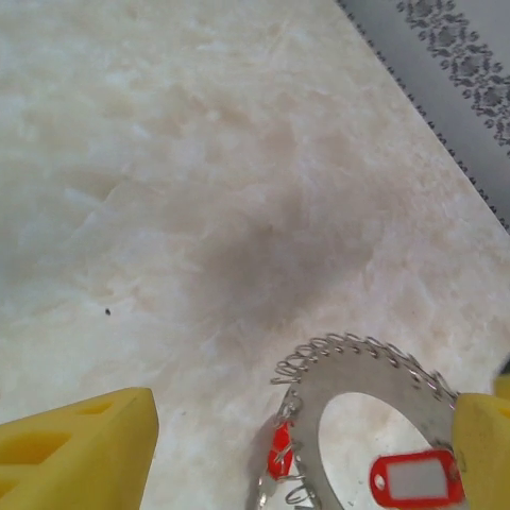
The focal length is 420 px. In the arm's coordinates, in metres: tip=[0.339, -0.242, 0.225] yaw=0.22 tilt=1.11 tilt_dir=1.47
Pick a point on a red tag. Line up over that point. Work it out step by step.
Red tag: at (421, 478)
Going straight down, the gripper lands at: (116, 476)
Error right in the image ≈ 0.093 m
Error up in the image ≈ -0.005 m
Image right, in the arm's axes = (cos(yaw), sin(yaw)) = (cos(0.22), sin(0.22)) = (0.976, 0.218)
Image up, in the arm's axes = (-sin(yaw), cos(yaw)) = (-0.218, 0.976)
Move = error right × image right + error up × image up = 0.093 × (0.976, 0.218) + (-0.005) × (-0.218, 0.976) = (0.092, 0.015) m
Goal = tip + move = (0.339, -0.242) + (0.092, 0.015) = (0.431, -0.227) m
Distance to move = √(0.092² + 0.015²) = 0.093 m
Lined up already (within 0.02 m)? 0.093 ≥ 0.02, so no
